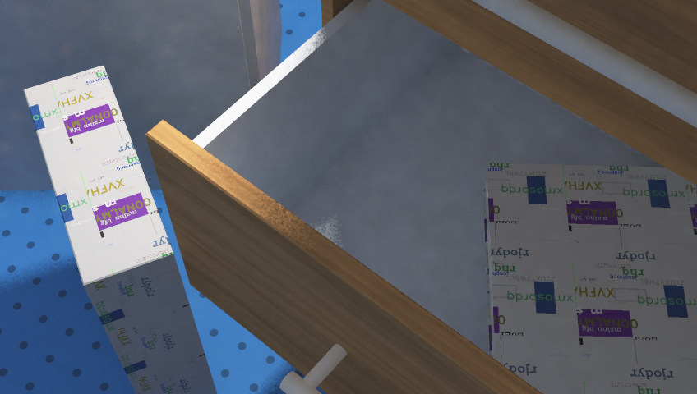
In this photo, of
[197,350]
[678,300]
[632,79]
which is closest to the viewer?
[632,79]

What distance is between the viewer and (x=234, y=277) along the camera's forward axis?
54.5cm

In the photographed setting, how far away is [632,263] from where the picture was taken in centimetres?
59.2

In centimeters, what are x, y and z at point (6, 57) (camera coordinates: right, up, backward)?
(-25.0, 10.2, -72.8)

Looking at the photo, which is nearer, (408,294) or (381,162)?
(408,294)

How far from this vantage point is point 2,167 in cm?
84.3

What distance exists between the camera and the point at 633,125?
1.486 feet

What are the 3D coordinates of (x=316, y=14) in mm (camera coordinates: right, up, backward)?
(-32, 181, -986)

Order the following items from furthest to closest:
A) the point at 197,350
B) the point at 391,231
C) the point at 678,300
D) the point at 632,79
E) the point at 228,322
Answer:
the point at 228,322
the point at 197,350
the point at 391,231
the point at 678,300
the point at 632,79

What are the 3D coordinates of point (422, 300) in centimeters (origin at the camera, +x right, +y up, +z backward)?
(4.5, -6.3, -60.8)

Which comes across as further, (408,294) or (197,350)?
(197,350)

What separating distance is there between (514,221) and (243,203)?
209 millimetres

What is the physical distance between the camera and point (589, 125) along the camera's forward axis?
2.231ft

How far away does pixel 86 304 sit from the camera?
2.658ft

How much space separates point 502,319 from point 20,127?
0.44 m

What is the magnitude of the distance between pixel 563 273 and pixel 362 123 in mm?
168

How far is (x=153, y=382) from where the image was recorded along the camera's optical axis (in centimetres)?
69.7

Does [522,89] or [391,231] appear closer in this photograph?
[391,231]

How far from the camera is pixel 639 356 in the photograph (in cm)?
55.8

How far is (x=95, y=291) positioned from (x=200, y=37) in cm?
21.8

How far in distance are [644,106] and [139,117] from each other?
45.7cm

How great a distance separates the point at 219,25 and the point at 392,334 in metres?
0.33

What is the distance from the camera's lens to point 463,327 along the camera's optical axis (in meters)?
0.60
